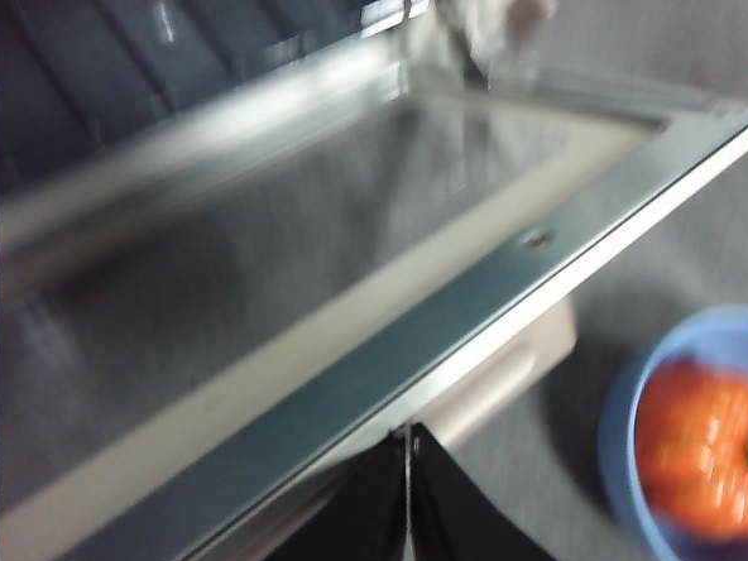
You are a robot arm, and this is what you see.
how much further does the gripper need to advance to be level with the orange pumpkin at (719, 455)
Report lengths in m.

0.118 m.

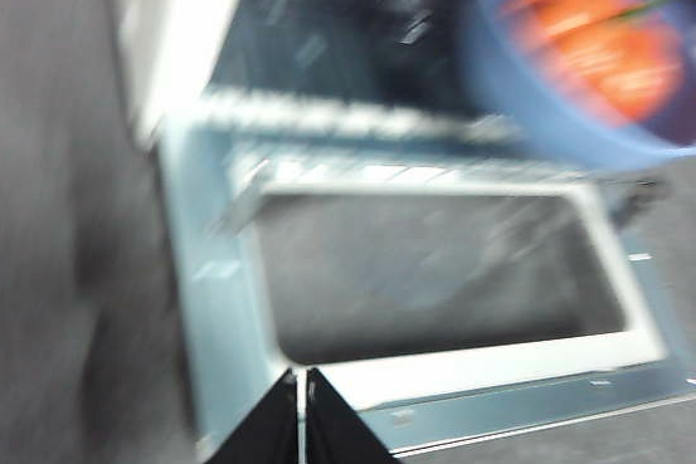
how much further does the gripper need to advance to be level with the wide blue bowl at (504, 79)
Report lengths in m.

0.172 m.

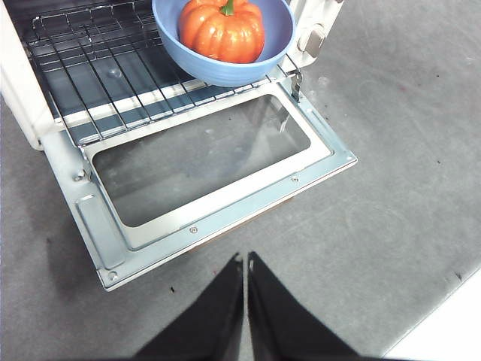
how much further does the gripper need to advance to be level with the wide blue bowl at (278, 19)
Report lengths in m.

0.274 m.

